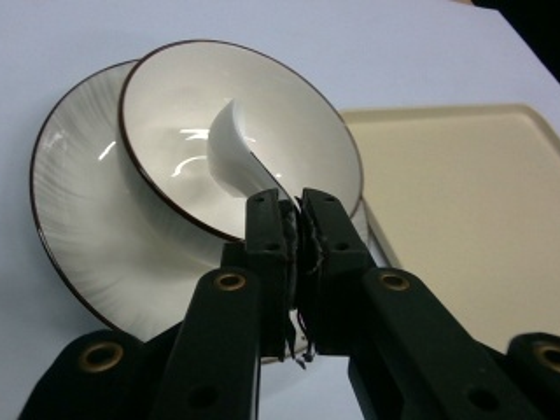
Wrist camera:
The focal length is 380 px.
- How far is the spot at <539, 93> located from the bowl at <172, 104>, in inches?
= 24.0
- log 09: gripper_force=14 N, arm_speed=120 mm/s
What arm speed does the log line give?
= 120 mm/s
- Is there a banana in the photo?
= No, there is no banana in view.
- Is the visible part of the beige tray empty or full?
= Empty
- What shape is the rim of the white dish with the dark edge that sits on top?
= Its rim is round.
